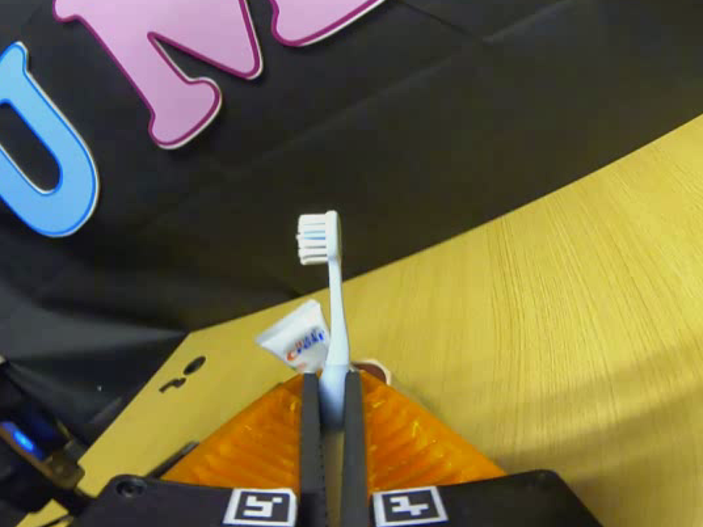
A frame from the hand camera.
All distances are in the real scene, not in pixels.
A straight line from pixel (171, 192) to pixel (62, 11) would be 12.8 in long.
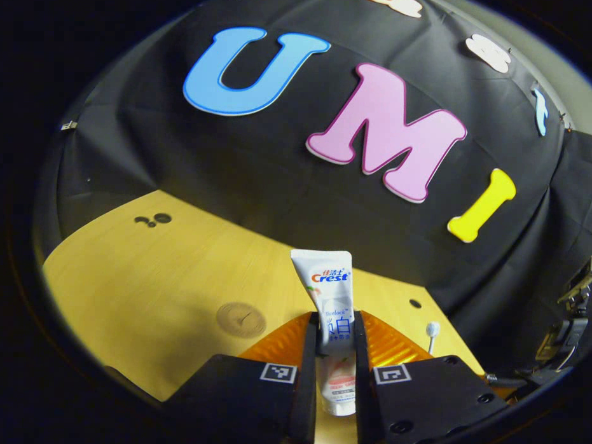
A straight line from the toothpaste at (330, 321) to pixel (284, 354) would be 1.6 in long.
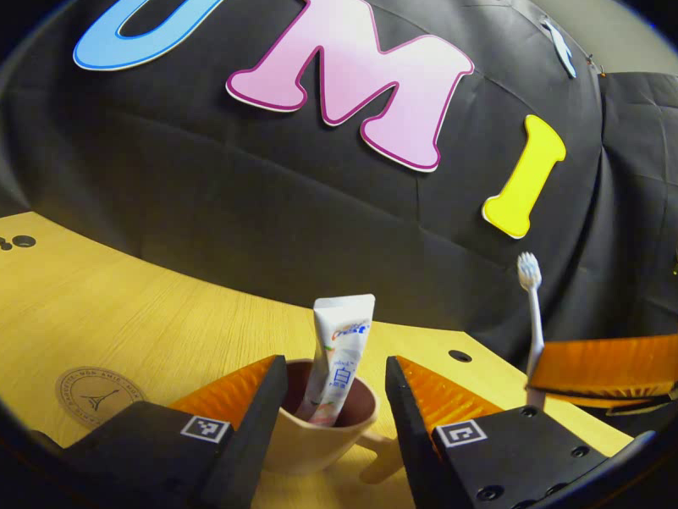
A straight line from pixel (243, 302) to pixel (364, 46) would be 20.6 in long.
